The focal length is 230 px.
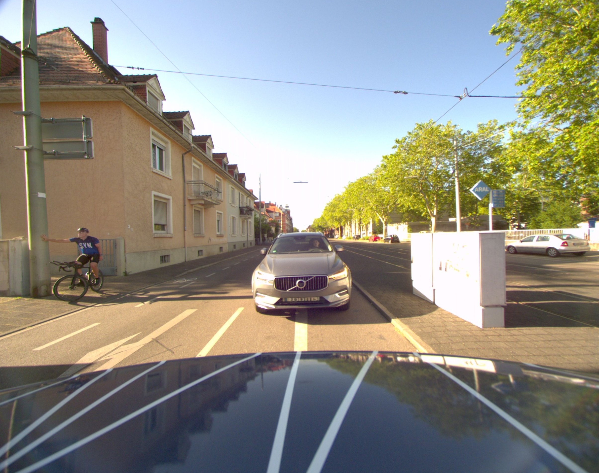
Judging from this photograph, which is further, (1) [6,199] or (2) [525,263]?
(2) [525,263]

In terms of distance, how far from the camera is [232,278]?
9515mm

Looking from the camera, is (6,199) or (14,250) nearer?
(14,250)

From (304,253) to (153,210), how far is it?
868 centimetres

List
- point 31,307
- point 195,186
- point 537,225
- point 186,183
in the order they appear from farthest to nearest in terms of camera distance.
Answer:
point 537,225
point 195,186
point 186,183
point 31,307

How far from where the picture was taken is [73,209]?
920 cm

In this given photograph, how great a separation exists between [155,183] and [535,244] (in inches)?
908

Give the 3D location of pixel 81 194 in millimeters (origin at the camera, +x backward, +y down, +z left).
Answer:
(-9200, -1689, 8906)

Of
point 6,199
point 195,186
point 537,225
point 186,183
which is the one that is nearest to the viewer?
point 6,199

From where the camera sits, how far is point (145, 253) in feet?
34.5

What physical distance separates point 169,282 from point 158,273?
220 cm

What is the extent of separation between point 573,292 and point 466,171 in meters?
26.5

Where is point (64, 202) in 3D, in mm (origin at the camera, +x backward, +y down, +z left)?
(-9229, -1369, 9591)

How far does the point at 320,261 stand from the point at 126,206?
908 cm

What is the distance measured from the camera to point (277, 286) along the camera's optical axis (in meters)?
3.76

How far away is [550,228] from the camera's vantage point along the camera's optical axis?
2134cm

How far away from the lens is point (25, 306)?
5.58 meters

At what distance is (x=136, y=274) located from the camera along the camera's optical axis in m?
9.83

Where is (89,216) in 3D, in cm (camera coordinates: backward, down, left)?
(-921, -80, 859)

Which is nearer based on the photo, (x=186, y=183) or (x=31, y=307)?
(x=31, y=307)

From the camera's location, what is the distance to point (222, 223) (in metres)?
20.9

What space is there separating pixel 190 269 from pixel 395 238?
3560 centimetres

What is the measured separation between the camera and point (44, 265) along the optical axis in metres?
5.98
